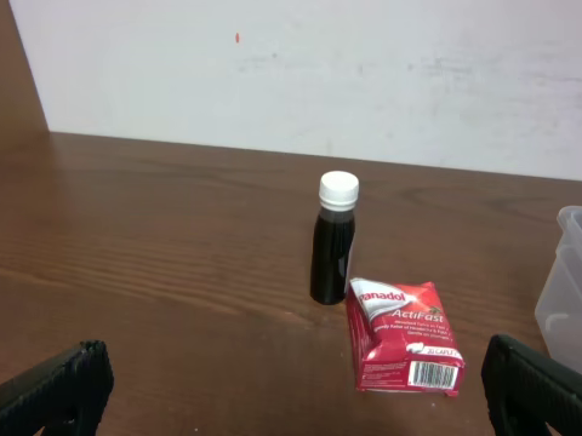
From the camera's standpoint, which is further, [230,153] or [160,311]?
[230,153]

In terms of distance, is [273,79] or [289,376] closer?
[289,376]

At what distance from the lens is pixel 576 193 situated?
53.7 centimetres

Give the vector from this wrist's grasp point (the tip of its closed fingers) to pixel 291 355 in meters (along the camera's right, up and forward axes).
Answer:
(0.002, -0.071, 0.204)

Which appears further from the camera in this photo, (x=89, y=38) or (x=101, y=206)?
(x=89, y=38)

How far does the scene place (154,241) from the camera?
0.422 meters

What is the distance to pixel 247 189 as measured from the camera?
1.733 ft

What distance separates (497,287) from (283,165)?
339 millimetres

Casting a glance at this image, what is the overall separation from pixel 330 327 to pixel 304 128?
359 millimetres

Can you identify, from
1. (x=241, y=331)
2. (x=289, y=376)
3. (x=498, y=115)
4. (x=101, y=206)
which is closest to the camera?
(x=289, y=376)

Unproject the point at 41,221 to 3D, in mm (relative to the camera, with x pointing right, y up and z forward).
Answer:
(-289, -4, 450)

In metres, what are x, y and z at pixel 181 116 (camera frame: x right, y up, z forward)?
(-0.176, 0.162, 0.630)

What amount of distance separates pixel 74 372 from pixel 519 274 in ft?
1.342

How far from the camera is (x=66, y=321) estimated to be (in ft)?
1.054

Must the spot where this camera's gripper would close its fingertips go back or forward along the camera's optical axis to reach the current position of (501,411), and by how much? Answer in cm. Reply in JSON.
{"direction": "back", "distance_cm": 2.0}

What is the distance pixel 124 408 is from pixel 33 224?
0.288m

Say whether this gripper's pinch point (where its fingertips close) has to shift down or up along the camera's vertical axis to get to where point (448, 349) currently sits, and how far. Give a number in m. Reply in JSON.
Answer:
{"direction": "down", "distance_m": 0.054}

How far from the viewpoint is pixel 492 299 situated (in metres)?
0.356

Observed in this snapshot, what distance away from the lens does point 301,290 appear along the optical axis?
36.1 cm

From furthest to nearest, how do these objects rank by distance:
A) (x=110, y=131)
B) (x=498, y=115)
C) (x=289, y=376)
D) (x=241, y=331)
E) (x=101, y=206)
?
1. (x=110, y=131)
2. (x=498, y=115)
3. (x=101, y=206)
4. (x=241, y=331)
5. (x=289, y=376)

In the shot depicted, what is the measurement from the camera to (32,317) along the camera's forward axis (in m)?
0.324

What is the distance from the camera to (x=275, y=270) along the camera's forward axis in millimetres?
384

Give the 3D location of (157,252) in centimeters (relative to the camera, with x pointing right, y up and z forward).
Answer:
(-13.9, -3.6, 40.5)

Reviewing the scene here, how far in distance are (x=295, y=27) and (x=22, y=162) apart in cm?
45.1

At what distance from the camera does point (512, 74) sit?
509 mm

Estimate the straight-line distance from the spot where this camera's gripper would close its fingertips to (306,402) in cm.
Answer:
19.3

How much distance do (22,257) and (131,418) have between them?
236mm
